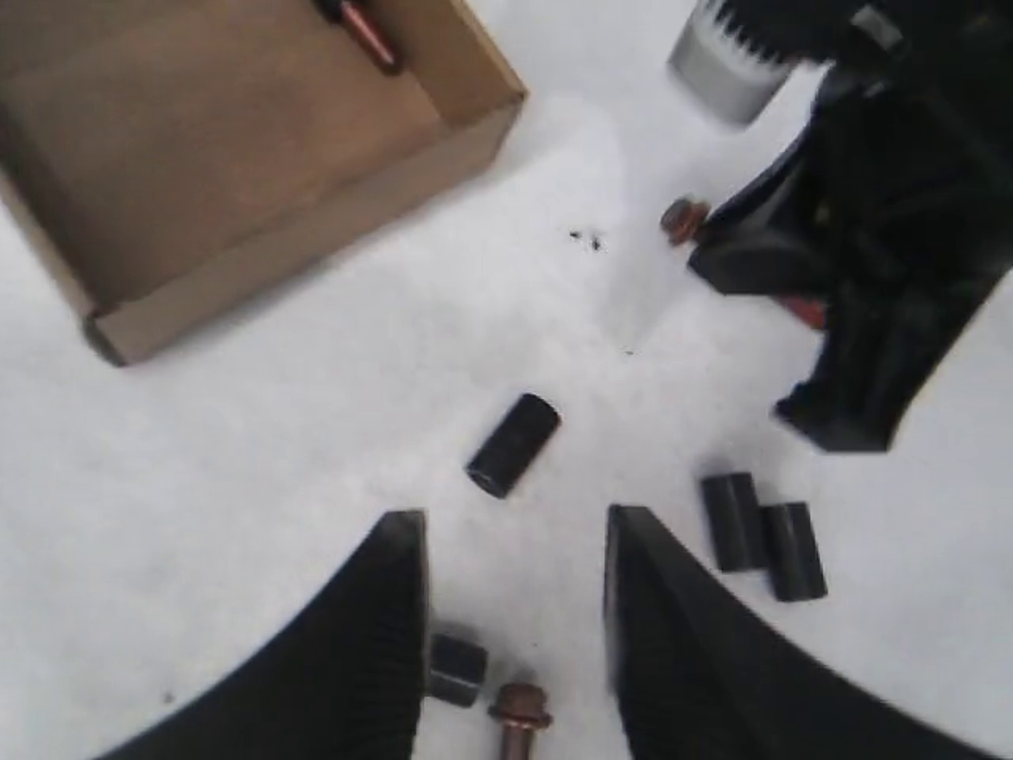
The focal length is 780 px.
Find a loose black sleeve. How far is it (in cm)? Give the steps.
Pixel: (512, 445)
Opposite edges: (481, 488), (545, 402)
Span in the image = √((545 − 481)² + (488 − 402)²) = 107 px
Real span ≈ 3.7 cm
Distance from the camera = focal length × real span / span in the image = 780 × 3.7 / 107 = 27.0 cm
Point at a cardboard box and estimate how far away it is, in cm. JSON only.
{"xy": [317, 222], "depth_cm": 24.2}
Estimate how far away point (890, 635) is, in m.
0.298
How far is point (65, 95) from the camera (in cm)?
26.8
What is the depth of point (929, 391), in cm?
33.3
